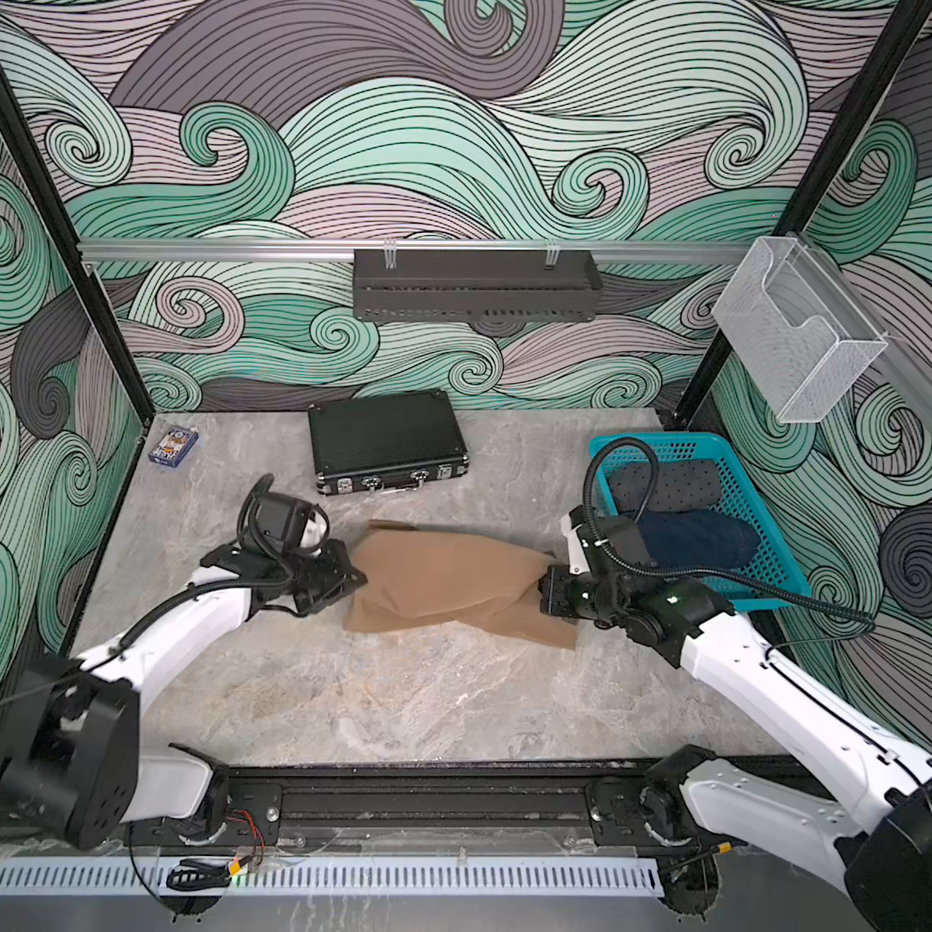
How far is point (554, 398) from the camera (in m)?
1.260
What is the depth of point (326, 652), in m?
0.905
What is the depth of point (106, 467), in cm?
111.6
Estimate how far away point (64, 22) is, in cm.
73.2
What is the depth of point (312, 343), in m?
1.151
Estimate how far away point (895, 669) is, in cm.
76.5
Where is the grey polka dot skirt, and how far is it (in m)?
(679, 485), 1.030 m
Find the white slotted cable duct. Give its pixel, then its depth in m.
(4, 877), 0.713 m
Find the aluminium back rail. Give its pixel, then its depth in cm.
(92, 251), 97.0 cm
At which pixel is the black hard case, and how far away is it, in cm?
(393, 443), 112.5 cm
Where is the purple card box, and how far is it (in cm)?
(174, 446), 116.2 cm
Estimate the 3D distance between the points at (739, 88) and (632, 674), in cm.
86.5
